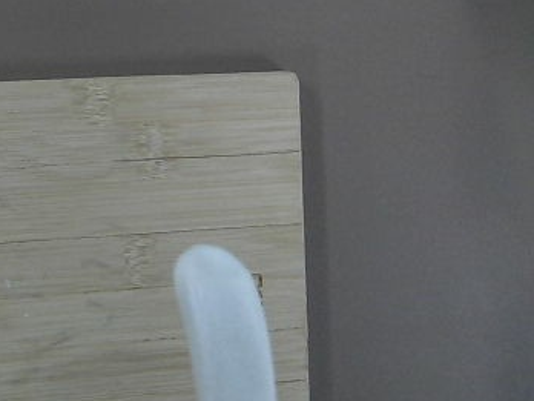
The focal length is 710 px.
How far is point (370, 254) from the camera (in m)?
0.32
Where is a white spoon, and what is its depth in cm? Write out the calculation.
Position in the image: (224, 321)
Edges: (194, 368), (270, 355)
Size in pixels = √((270 - 194)² + (368 - 355)²) = 77 px
True size ≈ 1.6 cm
Distance from the camera = focal length · true size / size in pixels = 710 · 1.6 / 77 = 14.8 cm
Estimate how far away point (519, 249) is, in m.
0.33
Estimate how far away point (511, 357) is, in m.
0.33
